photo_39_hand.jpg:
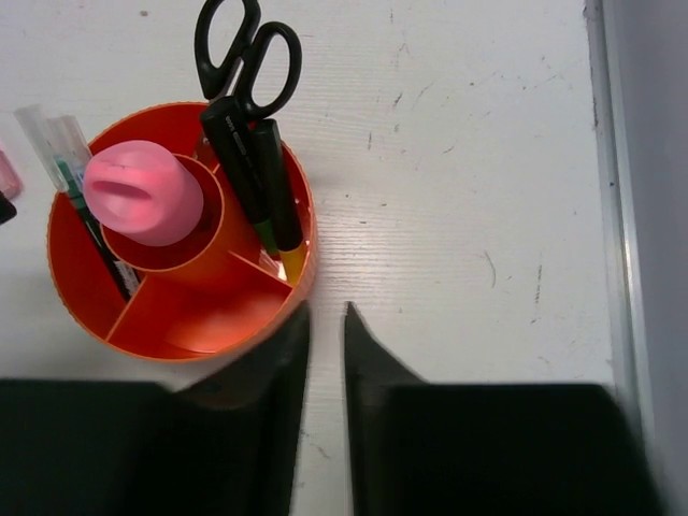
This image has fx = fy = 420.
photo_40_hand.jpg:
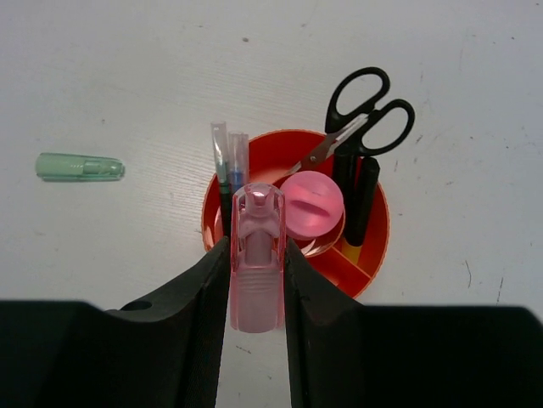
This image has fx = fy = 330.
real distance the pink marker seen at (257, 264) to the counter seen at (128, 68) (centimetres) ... 34
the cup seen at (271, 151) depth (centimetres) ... 29
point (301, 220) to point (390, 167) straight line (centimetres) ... 22
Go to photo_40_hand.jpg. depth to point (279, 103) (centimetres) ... 38
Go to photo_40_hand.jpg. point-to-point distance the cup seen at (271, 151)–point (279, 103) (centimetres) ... 11
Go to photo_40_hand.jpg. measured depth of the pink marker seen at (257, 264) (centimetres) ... 14
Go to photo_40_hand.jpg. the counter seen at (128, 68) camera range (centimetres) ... 38
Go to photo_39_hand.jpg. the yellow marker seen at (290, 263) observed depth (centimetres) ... 26
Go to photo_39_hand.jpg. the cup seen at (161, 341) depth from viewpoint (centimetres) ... 26
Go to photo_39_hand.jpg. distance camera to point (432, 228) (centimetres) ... 33
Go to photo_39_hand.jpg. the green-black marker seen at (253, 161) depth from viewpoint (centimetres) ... 24
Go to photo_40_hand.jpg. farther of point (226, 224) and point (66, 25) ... point (66, 25)
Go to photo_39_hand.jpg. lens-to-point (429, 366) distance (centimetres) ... 31
